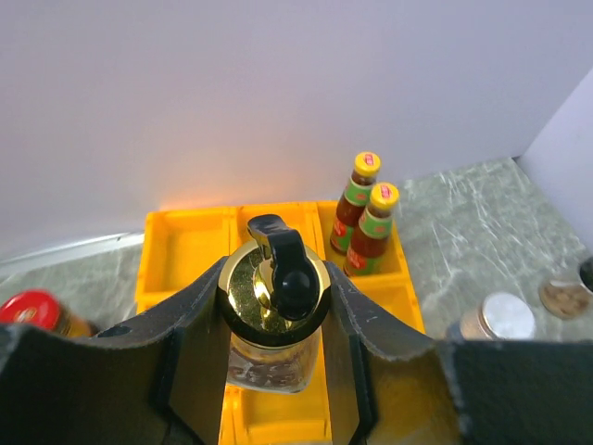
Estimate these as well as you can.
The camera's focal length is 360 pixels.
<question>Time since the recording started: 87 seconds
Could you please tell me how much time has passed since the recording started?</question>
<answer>87 seconds have passed since the recording started.</answer>
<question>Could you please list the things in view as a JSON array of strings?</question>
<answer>["gripper", "jar with a shiny gold lid", "orange divided tray", "two bottles with yellow caps", "jar with a red lid", "jar with a white lid", "grey tabletop", "pale wall"]</answer>
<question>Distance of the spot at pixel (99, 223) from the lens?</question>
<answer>around 571 millimetres</answer>
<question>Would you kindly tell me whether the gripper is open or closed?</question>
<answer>Closed around an object.</answer>
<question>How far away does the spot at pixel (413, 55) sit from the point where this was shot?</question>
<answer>around 465 millimetres</answer>
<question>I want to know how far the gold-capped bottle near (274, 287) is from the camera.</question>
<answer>around 104 millimetres</answer>
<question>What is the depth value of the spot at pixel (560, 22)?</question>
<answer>around 486 millimetres</answer>
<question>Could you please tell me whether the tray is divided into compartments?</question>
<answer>Yes, the tray is divided into compartments.</answer>
